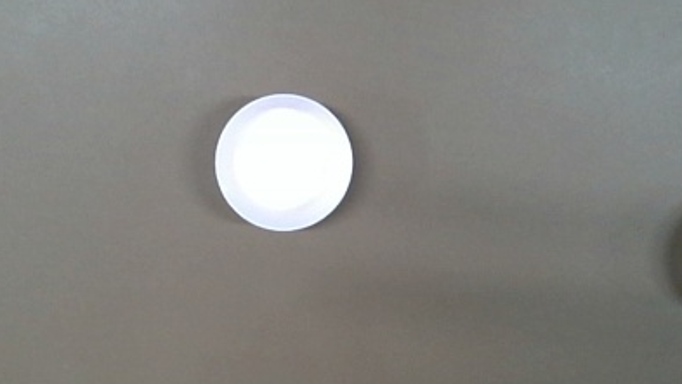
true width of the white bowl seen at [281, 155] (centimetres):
12.3
